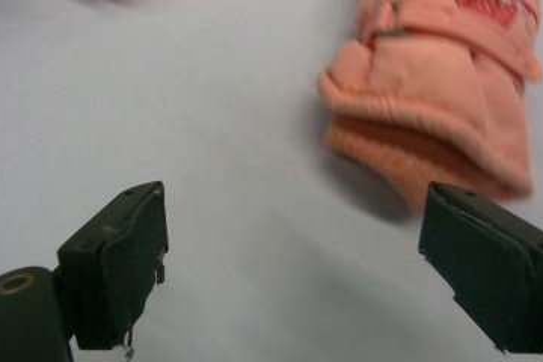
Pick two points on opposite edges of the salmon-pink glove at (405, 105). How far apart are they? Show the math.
Physical size ≈ 7.9 cm
Endpoints: (329, 105), (524, 105)
Size in pixels = 524 − 329 = 195 px
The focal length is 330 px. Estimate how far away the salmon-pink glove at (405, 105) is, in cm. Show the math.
Distance from the camera = focal length × physical size / size in pixels = 330 × 7.9 / 195 = 13.4 cm
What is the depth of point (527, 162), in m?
0.133
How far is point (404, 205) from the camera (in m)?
0.151
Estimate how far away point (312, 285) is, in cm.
13.4
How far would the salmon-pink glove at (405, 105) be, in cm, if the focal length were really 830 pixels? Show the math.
Distance from the camera = focal length × physical size / size in pixels = 830 × 7.9 / 195 = 33.6 cm
